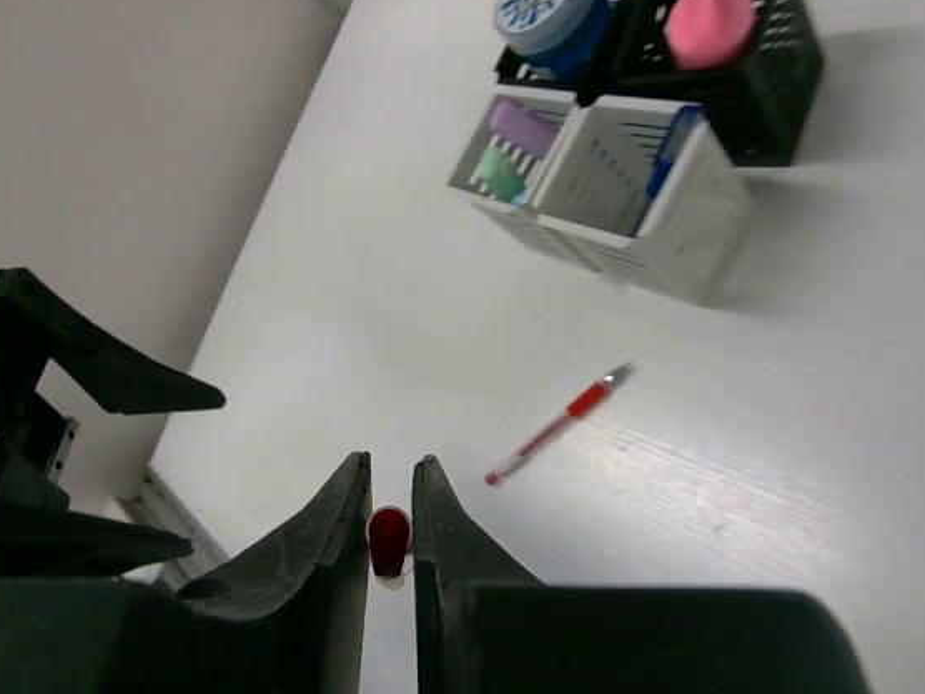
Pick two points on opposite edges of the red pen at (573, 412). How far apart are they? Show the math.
Real size ≈ 13.6 cm
Edge pixels: (490, 483), (631, 364)
Size in the image = sqrt((631 - 490)^2 + (483 - 364)^2) = 185 px
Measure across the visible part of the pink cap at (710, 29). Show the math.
Real size ≈ 4.3 cm
Edge pixels: (664, 29), (751, 29)
Size in the image = 751 - 664 = 87 px
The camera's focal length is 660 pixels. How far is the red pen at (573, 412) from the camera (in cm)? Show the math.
Depth = focal length * real size / size in the image = 660 * 13.6 / 185 = 48.5 cm
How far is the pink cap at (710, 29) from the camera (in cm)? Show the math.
Depth = focal length * real size / size in the image = 660 * 4.3 / 87 = 32.6 cm
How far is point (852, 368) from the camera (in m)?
0.360
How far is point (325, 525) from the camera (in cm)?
10.0
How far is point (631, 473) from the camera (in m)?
0.428
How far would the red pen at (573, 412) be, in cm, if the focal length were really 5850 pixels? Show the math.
Depth = focal length * real size / size in the image = 5850 * 13.6 / 185 = 430.1 cm
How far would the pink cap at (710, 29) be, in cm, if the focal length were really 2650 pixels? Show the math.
Depth = focal length * real size / size in the image = 2650 * 4.3 / 87 = 131.0 cm
